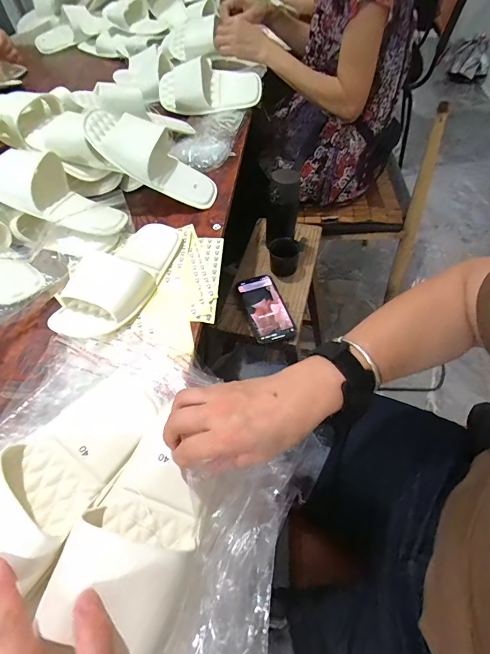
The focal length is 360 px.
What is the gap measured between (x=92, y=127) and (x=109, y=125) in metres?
0.028

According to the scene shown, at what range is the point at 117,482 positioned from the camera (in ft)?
1.100

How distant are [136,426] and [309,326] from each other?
83.0cm

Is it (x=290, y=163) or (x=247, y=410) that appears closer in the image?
(x=247, y=410)

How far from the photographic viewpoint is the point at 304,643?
0.368 meters

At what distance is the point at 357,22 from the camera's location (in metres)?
0.680

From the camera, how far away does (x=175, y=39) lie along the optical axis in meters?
0.883

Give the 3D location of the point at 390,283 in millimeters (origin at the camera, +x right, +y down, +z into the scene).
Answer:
(556, -166, 1370)

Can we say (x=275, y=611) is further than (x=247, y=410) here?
Yes

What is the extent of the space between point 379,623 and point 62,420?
382mm

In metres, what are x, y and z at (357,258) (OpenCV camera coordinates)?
(0.481, -0.292, 1.535)

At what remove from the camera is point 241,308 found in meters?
0.714

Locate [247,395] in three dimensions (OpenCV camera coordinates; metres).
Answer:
(0.002, 0.061, 0.321)

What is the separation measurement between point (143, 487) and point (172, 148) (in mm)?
663

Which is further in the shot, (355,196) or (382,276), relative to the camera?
(382,276)

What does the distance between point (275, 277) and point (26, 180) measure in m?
0.464

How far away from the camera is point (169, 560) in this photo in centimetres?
28.2

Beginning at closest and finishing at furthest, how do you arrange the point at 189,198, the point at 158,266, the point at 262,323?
1. the point at 158,266
2. the point at 189,198
3. the point at 262,323

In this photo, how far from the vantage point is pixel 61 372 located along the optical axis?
389 millimetres

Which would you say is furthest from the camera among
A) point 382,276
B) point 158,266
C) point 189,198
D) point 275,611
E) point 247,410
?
point 382,276

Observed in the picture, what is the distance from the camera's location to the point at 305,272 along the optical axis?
75.6 centimetres

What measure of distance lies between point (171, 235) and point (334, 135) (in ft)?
1.875

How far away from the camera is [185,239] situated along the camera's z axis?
57.3 cm
